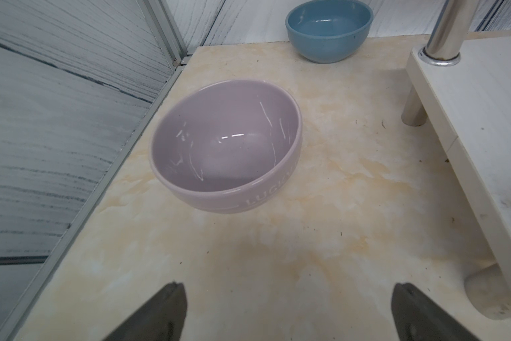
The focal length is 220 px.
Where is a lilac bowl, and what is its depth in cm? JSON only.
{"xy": [228, 137], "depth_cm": 21.2}
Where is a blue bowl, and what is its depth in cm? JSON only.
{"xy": [328, 25], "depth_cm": 34.5}
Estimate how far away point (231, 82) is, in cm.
19.7
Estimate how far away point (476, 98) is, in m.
0.156
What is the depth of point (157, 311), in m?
0.077
